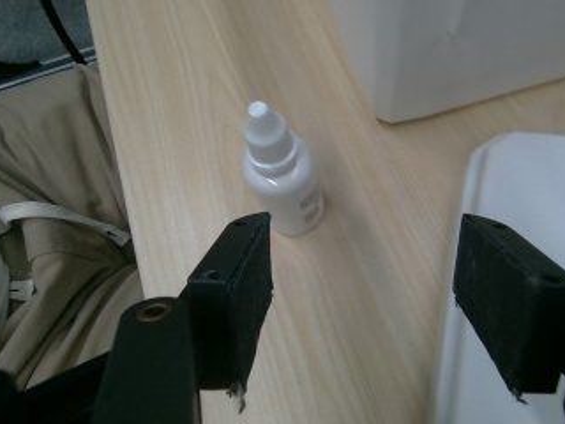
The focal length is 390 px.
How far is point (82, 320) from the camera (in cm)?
28.3
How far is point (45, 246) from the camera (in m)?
0.29
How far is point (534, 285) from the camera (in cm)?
6.9
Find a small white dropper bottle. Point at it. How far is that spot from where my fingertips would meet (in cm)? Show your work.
Where the fingertips would meet: at (356, 234), depth ≈ 11.2 cm
Small white dropper bottle: at (281, 174), depth ≈ 15.1 cm
Ahead = object depth − fingertip depth = 15.1 − 11.2 = 3.9 cm
Right of the fingertips ≈ -2.6 cm
Down from the fingertips ≈ -2.1 cm
Straight-line distance = √(ahead² + right² + down²) = √(3.9² + (-2.6)² + (-2.1)²) = 5.1 cm
